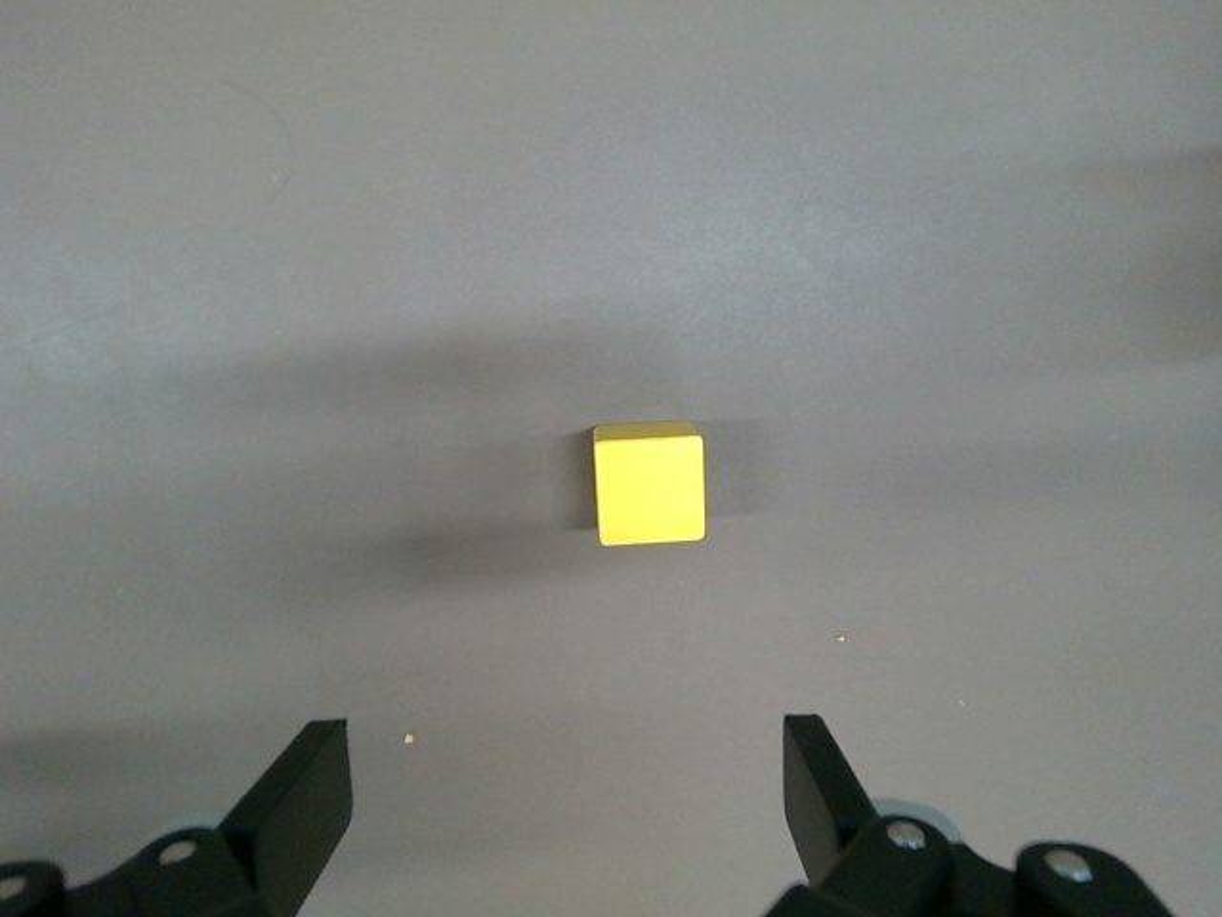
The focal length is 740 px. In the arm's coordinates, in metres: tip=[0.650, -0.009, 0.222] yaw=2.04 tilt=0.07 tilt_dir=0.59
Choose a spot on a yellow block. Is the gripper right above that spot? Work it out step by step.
Yellow block: pixel (646, 463)
Where the gripper would land: (586, 496)
Gap right in the picture ≈ 0.029 m
Gap up in the picture ≈ 0.026 m
Picture right, in the arm's axes = (cos(yaw), sin(yaw)) = (cos(2.04), sin(2.04)) = (-0.452, 0.892)
Picture up, in the arm's axes = (-sin(yaw), cos(yaw)) = (-0.892, -0.452)
Move = gap right × picture right + gap up × picture up = 0.029 × (-0.452, 0.892) + 0.026 × (-0.892, -0.452) = (-0.036, 0.014) m
New position = tip + move = (0.650, -0.009) + (-0.036, 0.014) = (0.614, 0.005) m
Distance to move = √((-0.036)² + 0.014²) = 0.039 m
Lined up (within 0.02 m)? 0.039 ≥ 0.02, so no
